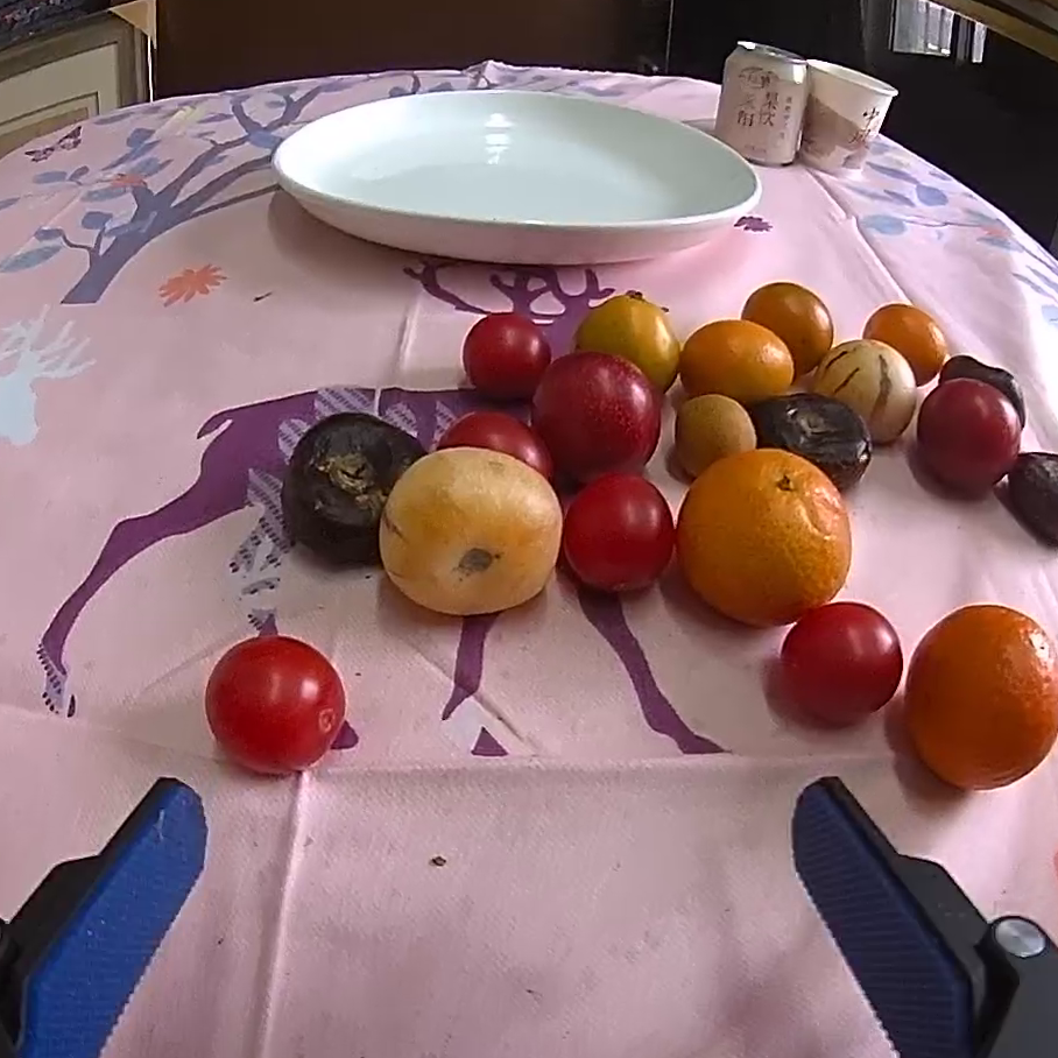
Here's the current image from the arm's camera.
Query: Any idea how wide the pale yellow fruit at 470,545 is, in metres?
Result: approximately 0.041 metres
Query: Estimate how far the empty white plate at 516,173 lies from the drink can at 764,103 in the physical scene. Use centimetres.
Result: approximately 21.1 centimetres
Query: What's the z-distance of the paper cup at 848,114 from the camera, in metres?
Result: approximately 0.393 metres
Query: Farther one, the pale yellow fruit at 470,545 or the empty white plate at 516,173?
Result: the empty white plate
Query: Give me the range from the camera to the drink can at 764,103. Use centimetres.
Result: approximately 39.9 centimetres
